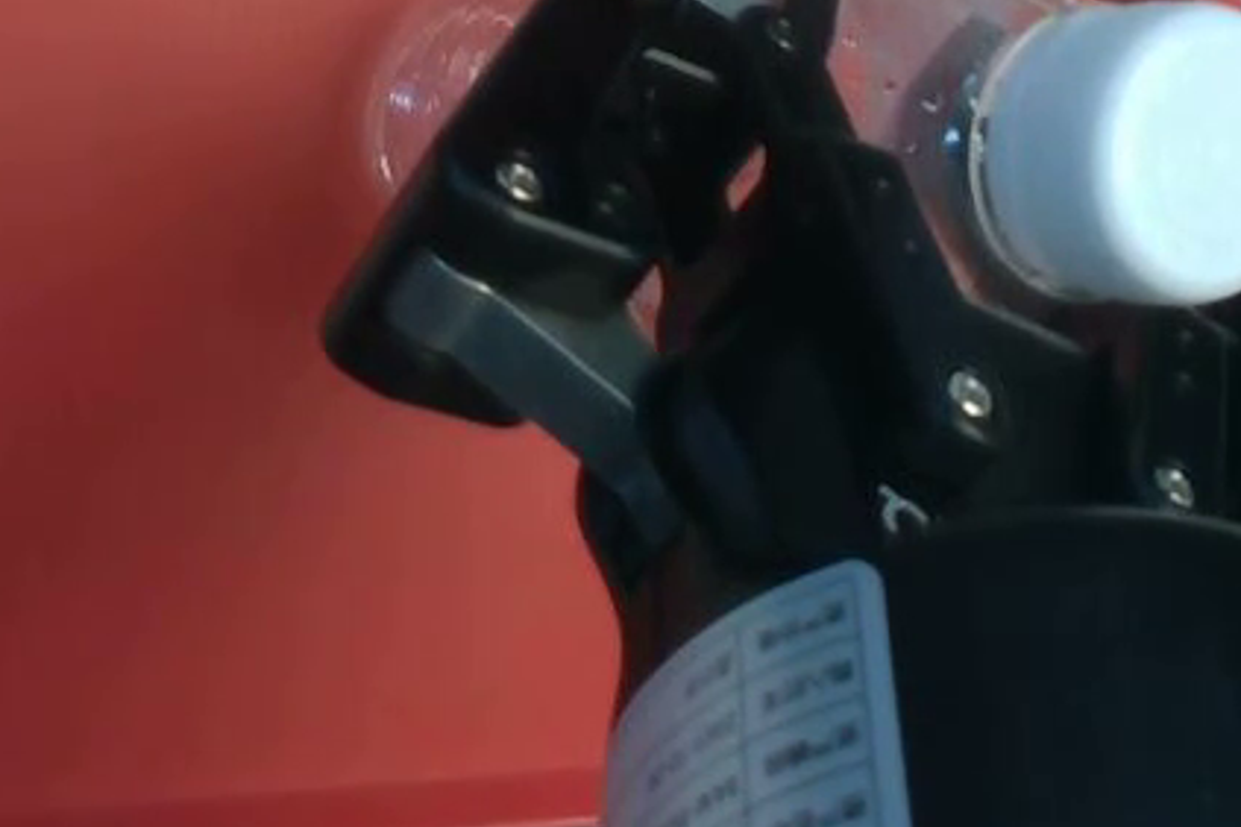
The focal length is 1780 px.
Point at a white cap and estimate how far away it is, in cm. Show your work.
Location: (1145, 162)
Endpoints: (1147, 4), (1147, 300)
Span in the image = 300 - 4 = 296 px
Actual span ≈ 3.1 cm
Depth = focal length · actual span / span in the image = 1780 · 3.1 / 296 = 18.6 cm
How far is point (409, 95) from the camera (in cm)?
36.7
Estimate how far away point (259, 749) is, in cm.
38.3
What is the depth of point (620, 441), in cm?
16.8
